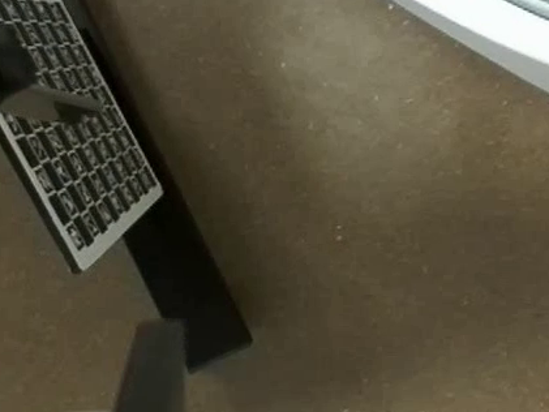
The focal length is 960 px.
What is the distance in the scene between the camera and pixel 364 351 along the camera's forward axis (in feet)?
3.243

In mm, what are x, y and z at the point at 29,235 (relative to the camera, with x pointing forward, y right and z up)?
(998, -257, -31)

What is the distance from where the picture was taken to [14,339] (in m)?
1.008

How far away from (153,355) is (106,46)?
0.843 metres

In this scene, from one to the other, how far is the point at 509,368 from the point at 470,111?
0.860 feet

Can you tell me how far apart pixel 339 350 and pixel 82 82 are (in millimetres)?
398

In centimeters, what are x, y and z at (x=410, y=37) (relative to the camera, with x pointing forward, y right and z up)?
(96.2, 13.5, 16.7)

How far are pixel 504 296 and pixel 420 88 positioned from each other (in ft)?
0.740

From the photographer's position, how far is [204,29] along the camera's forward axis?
38.78 inches

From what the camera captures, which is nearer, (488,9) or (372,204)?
(488,9)

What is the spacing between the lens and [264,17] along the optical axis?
0.977 meters

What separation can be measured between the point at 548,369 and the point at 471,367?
0.076 metres

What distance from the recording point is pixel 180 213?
2.974 feet

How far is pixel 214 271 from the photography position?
2.962ft

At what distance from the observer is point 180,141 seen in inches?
39.16

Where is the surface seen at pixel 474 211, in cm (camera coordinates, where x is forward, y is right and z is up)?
(96.2, 20.0, -0.6)

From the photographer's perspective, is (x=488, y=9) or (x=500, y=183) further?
(x=500, y=183)

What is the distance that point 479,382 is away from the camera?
97.3cm

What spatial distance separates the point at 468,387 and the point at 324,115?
31.5cm

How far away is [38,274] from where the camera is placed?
3.279 ft

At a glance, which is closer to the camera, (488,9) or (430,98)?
(488,9)
